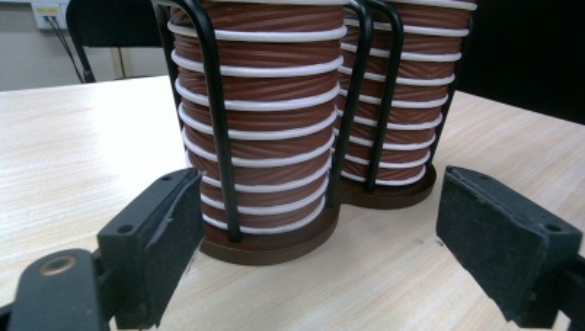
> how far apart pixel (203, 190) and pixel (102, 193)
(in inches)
~3.8 in
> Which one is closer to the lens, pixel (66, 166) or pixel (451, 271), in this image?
pixel (451, 271)
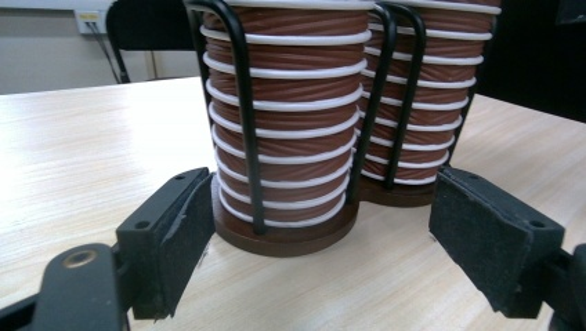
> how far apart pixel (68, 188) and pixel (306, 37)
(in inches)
~8.1 in
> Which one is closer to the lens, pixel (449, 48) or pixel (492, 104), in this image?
pixel (449, 48)
